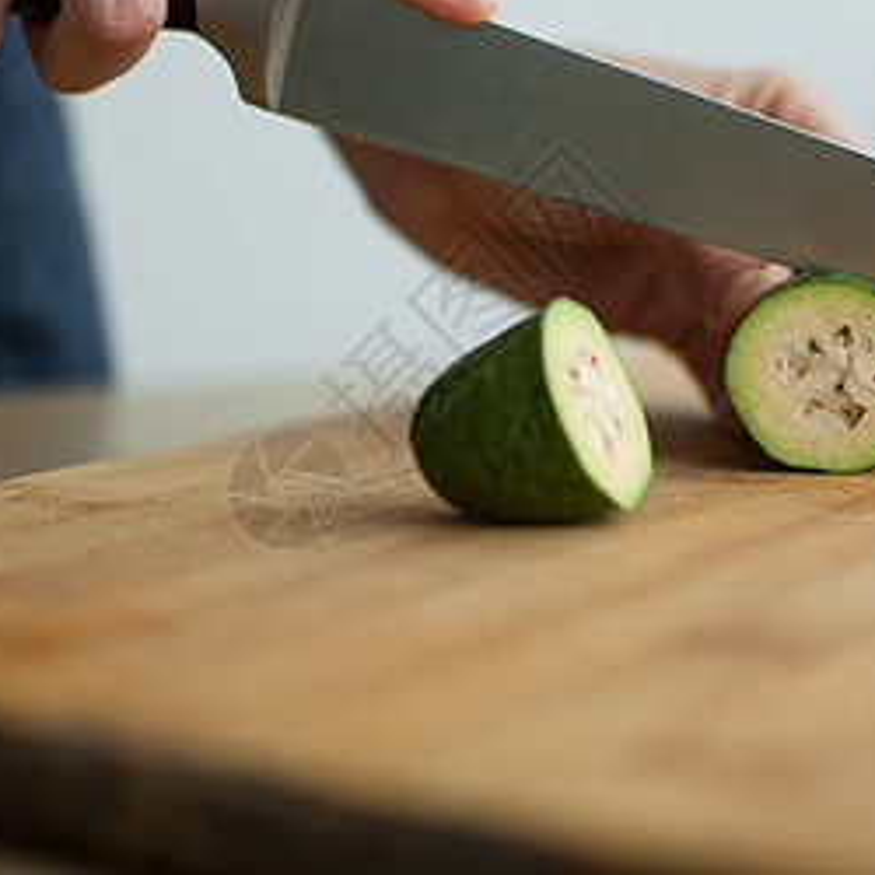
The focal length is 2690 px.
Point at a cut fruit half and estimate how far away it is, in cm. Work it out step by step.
Location: (537, 425)
Opposite edges: (414, 449), (638, 400)
Size in pixels = sqrt((638 - 414)**2 + (449 - 400)**2) = 229 px
Actual size ~ 4.3 cm
Depth = focal length * actual size / size in pixels = 2690 * 4.3 / 229 = 50.5 cm
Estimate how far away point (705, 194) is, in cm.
57.4
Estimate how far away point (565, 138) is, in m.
0.567
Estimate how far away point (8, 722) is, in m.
0.398
